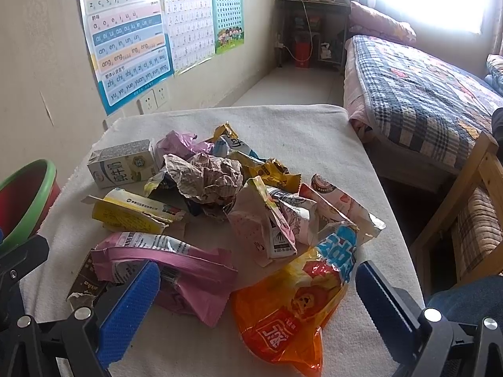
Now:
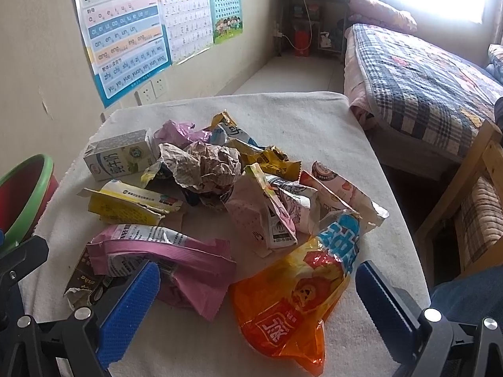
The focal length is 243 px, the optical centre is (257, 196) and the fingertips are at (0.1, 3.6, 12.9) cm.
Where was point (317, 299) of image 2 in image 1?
[315, 307]
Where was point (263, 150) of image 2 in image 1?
[264, 163]
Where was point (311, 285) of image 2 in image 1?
[310, 293]
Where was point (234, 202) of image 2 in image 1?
[237, 213]
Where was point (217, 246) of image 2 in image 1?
[219, 255]
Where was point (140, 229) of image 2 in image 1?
[144, 237]
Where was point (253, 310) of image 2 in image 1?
[254, 317]
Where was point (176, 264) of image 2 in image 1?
[179, 271]
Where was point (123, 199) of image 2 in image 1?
[127, 207]
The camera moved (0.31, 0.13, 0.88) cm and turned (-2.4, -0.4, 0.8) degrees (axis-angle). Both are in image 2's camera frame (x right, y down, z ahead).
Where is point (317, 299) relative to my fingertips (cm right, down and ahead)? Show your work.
Match in image 1: (315, 307)
Lens distortion: too large to triangulate
Depth by eye ≈ 17.8 cm
Right of the camera ≈ 4.8 cm
Down from the camera ≈ 8.2 cm
From the fingertips = (right, down, depth) − fingertips = (4.8, 8.2, 17.8) − (0.1, 3.6, 12.9) = (4.7, 4.6, 4.9) cm
Between the fingers? no
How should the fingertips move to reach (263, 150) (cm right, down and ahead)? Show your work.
Match in image 1: (264, 163)
Lens distortion: small
Corrected for the turn = (264, 163) rotated by (2.4, 0.4, -0.8) degrees = (265, 152)
Shift in x = 265 − 263 = 2 px, too small to triangulate
Depth by eye ≈ 29.2 cm
Right of the camera = (x − centre x) × depth ÷ focal length = (263 − 257) × 29.2 ÷ 243 = 0.7 cm
Down from the camera = (y − centre y) × depth ÷ focal length = (150 − 196) × 29.2 ÷ 243 = -5.5 cm
From the fingertips = (right, down, depth) − fingertips = (0.7, -5.5, 29.2) − (0.1, 3.6, 12.9) = (0.6, -9.1, 16.3) cm
Between the fingers? no
